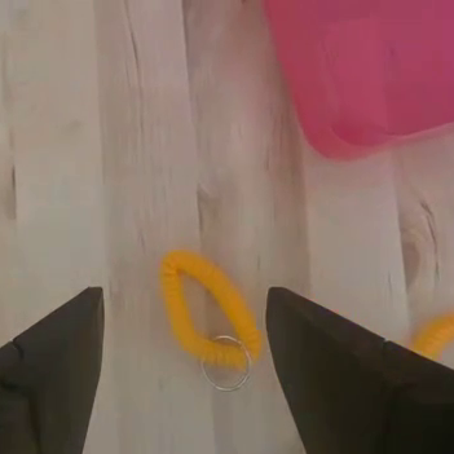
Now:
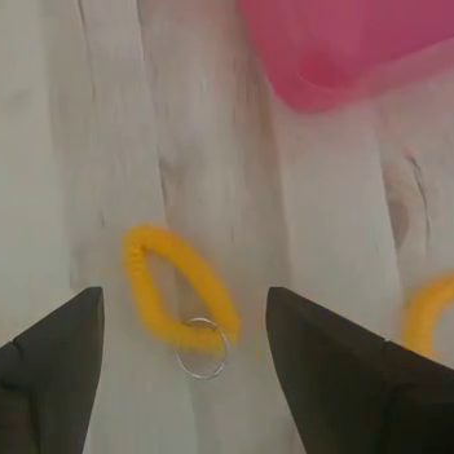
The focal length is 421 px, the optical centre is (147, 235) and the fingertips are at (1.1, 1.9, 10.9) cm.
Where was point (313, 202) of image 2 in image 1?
[334, 238]
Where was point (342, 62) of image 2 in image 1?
[372, 129]
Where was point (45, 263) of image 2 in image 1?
[87, 276]
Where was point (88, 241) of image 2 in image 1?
[127, 259]
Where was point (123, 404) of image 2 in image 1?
[150, 409]
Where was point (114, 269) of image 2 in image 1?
[150, 287]
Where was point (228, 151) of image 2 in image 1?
[260, 188]
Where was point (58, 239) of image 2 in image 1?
[100, 256]
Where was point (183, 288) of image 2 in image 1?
[211, 308]
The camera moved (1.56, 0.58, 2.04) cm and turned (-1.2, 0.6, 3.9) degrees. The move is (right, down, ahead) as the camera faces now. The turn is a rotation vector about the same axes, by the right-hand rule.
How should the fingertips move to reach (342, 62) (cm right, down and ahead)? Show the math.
Match in image 1: (372, 129)
Lens distortion: small
Corrected for the turn = (372, 129) rotated by (1.2, -0.6, -3.9) degrees = (360, 105)
Disparity in y = 105 - 62 = 43 px
Pixels from centre = 105 - 235 = -130 px
Depth = (focal length * move down - pixels from centre * move ahead) / disparity = (421 * 0.58 - (-130) * 2.04) / 43 = (244.18 - (-265.2)) / 43 = 509.38 / 43 = 11.8 cm
Right of the camera = (x - centre x) * depth / focal length = (342 - 147) * 11.8 / 421 = 5.5 cm
Down from the camera = (y - centre y) * depth / focal length = (62 - 235) * 11.8 / 421 = -4.8 cm
From the fingertips = (right, down, depth) - fingertips = (5.5, -4.8, 11.8) - (1.1, 1.9, 10.9) = (4.4, -6.7, 0.9) cm
Between the fingers? no
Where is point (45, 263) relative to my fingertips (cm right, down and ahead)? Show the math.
Match in image 1: (87, 276)
Lens distortion: small
Corrected for the turn = (87, 276) rotated by (1.2, -0.6, -3.9) degrees = (85, 271)
Disparity in x = 85 - 45 = 40 px
Pixels from centre = 85 - 147 = -62 px
Depth = (focal length * move right - pixels from centre * move ahead) / disparity = (421 * 1.56 - (-62) * 2.04) / 40 = (656.76 - (-126.48)) / 40 = 783.24 / 40 = 19.6 cm
Right of the camera = (x - centre x) * depth / focal length = (45 - 147) * 19.6 / 421 = -4.7 cm
Down from the camera = (y - centre y) * depth / focal length = (263 - 235) * 19.6 / 421 = 1.3 cm
From the fingertips = (right, down, depth) - fingertips = (-4.7, 1.3, 19.6) - (1.1, 1.9, 10.9) = (-5.8, -0.6, 8.7) cm
Between the fingers? no
